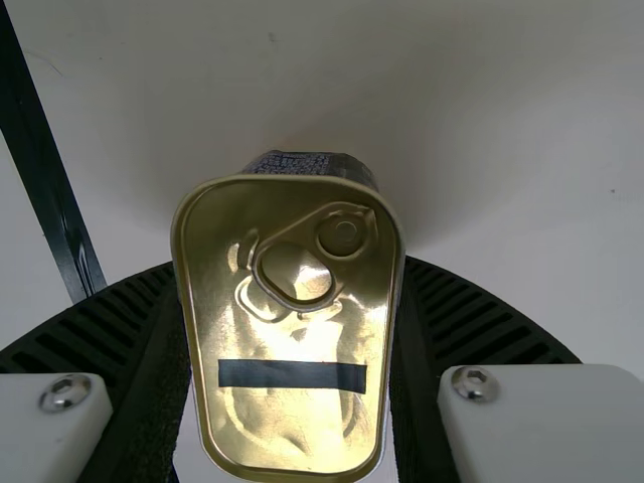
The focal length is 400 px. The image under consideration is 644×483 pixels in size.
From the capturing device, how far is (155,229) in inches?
5.92

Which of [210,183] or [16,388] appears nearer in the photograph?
[16,388]

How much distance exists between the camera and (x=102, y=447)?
60 millimetres

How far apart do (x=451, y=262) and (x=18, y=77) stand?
163mm

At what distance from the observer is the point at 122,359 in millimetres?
77

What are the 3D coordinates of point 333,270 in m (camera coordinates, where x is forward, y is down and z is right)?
(0.100, 0.007, 0.003)

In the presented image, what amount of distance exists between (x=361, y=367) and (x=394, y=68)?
9.0cm

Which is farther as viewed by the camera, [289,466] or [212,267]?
[289,466]

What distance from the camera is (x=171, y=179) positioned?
14.2 cm

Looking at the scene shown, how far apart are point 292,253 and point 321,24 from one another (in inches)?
2.82

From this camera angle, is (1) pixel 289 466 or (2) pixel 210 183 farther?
(1) pixel 289 466

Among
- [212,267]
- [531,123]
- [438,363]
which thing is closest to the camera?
[438,363]

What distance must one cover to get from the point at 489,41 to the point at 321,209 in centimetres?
7.6

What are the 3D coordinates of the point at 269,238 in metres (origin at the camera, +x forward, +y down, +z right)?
(0.098, 0.000, -0.013)

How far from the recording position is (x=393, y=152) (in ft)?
0.43

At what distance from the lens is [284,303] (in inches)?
4.09

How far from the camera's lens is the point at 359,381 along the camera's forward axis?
113mm

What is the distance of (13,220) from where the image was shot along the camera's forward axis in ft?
0.50

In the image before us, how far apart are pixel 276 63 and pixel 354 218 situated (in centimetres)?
6.3

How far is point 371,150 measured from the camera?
0.435ft

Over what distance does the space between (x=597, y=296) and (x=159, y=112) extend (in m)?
0.17

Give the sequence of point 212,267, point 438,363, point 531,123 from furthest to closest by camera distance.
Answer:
point 531,123 > point 212,267 > point 438,363

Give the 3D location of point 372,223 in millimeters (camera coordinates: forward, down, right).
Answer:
(94, -4, 12)
